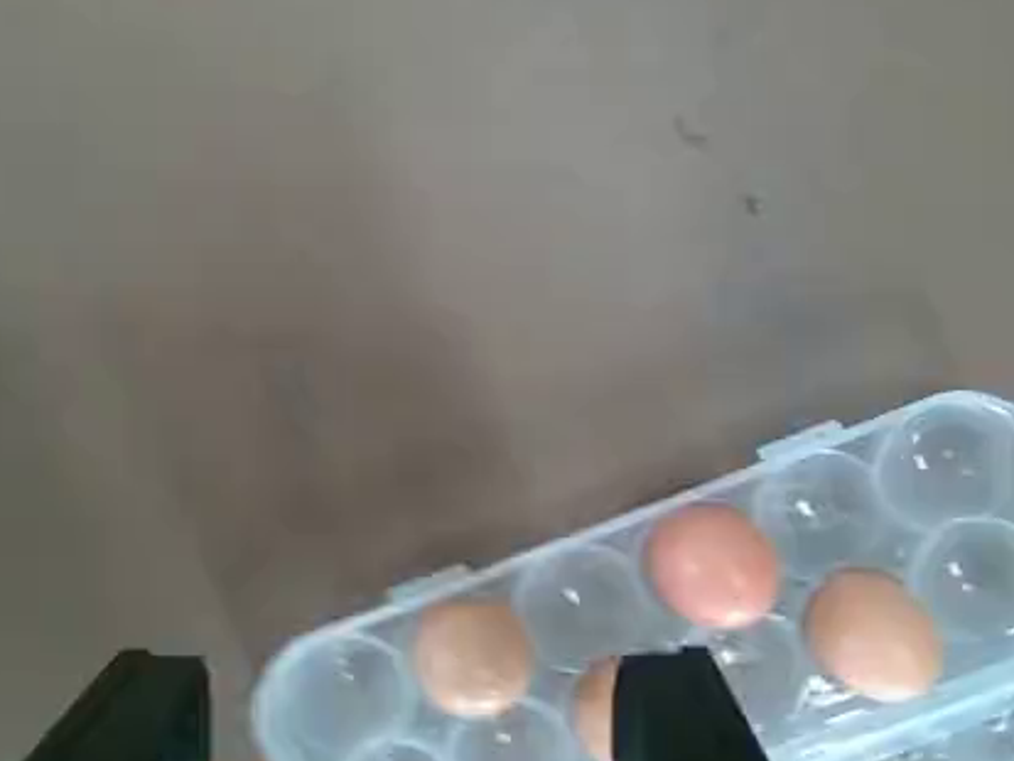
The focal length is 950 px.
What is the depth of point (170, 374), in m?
0.365
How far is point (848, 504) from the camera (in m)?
0.356
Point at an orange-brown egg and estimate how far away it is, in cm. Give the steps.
Pixel: (475, 661)
Endpoints: (413, 657), (534, 657)
Size in pixels = 534 - 413 = 121 px
True size ≈ 4.3 cm
Distance = focal length * true size / size in pixels = 950 * 4.3 / 121 = 33.8 cm
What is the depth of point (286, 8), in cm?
34.2
